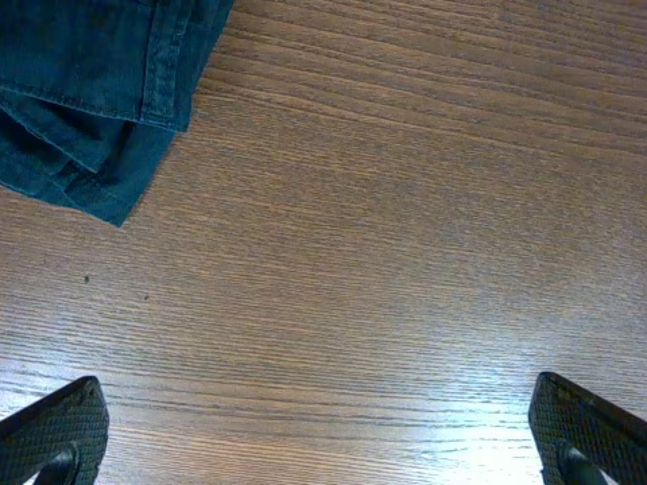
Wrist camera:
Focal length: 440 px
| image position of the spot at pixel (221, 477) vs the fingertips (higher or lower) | lower |
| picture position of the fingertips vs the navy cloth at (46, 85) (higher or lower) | lower |
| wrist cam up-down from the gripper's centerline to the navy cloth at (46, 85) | up: 5.4 centimetres |
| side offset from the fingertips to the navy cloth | left: 10.1 centimetres |
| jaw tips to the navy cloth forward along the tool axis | 9.8 centimetres |
